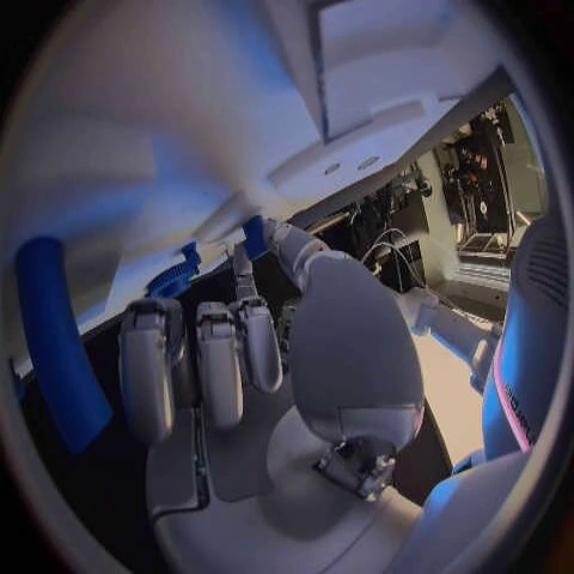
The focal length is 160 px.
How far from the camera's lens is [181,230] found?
9.1cm

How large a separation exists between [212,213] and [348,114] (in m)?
0.09

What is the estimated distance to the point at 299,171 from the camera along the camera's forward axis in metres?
0.09

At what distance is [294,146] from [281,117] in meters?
0.03

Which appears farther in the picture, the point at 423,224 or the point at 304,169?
the point at 423,224

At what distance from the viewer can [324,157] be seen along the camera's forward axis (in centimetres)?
8.2

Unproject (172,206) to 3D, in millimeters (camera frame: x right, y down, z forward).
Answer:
(-53, -31, 63)

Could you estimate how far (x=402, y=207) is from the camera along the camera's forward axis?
1.05 m

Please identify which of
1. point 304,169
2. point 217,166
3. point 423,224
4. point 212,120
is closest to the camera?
point 212,120

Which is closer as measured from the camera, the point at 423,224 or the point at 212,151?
the point at 212,151

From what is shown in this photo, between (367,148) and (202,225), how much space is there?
12.5cm

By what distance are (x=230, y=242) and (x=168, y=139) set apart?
156 millimetres

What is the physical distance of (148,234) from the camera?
0.225ft

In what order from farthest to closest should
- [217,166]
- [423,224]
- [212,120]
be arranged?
[423,224] → [217,166] → [212,120]

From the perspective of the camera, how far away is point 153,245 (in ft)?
0.27

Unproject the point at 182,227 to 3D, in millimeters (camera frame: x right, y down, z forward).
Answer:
(-64, -30, 90)

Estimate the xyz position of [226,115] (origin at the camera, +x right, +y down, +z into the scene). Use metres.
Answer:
(-0.018, -0.043, 0.038)

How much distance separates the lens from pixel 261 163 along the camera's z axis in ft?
0.25

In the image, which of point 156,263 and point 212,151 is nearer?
point 212,151

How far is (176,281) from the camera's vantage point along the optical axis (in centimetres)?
15.0

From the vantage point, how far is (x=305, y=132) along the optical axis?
6.5 cm

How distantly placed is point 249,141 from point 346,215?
143.9 cm
